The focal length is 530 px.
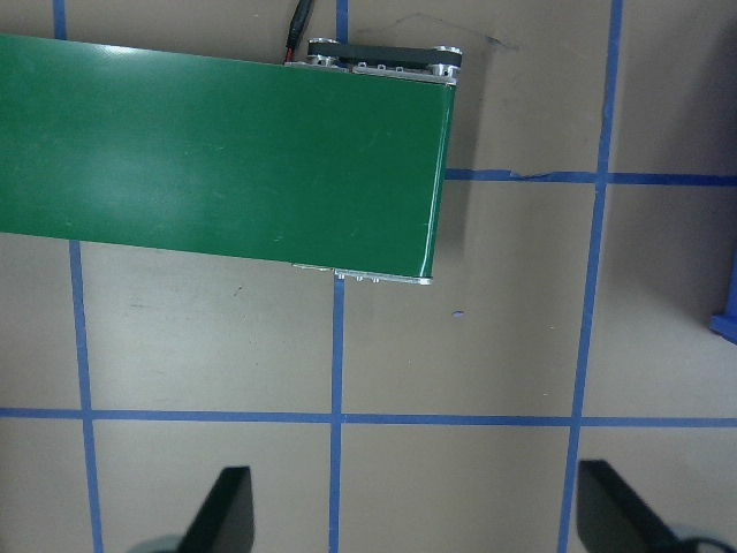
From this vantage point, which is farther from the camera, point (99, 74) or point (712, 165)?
point (712, 165)

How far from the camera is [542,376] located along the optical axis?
52.6cm

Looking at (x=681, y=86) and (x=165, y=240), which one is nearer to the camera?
(x=165, y=240)

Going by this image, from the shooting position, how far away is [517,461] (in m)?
0.542

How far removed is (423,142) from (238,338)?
0.839 ft

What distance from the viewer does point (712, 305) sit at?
51.5 centimetres

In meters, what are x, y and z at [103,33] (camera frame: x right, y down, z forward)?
(-0.236, -0.207, 0.458)

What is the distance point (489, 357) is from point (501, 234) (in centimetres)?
12.1

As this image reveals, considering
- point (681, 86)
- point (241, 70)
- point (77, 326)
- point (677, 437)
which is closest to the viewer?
point (241, 70)

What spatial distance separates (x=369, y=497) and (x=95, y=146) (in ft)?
1.353

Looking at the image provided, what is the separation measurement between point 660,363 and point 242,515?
503 mm

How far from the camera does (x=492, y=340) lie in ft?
1.699

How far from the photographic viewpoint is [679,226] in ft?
1.640

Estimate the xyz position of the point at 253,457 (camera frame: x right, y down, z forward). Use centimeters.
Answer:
(-12.2, 18.6, 53.6)

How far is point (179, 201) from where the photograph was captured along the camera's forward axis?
415 mm

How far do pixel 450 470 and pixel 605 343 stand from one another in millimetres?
200

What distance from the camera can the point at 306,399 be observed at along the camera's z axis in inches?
20.68

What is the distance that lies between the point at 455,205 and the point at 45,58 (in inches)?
13.80

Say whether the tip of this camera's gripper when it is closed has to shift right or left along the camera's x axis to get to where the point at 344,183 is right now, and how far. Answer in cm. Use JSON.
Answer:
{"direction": "left", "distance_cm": 3.5}

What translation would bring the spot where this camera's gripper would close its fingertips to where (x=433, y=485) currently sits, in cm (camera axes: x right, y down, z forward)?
(4.9, 15.8, 38.6)

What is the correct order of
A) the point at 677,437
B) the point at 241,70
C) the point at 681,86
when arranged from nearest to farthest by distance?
the point at 241,70, the point at 681,86, the point at 677,437

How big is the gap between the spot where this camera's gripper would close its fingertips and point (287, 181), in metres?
0.297

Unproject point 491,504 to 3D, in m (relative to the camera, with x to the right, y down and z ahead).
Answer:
(0.120, 0.239, 0.551)

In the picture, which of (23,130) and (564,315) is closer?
(23,130)

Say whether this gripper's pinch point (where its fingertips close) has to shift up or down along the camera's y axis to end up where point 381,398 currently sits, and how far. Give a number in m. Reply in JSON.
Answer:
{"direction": "down", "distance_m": 0.064}

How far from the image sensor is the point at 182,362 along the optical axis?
516 mm

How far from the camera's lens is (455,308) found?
0.511 meters
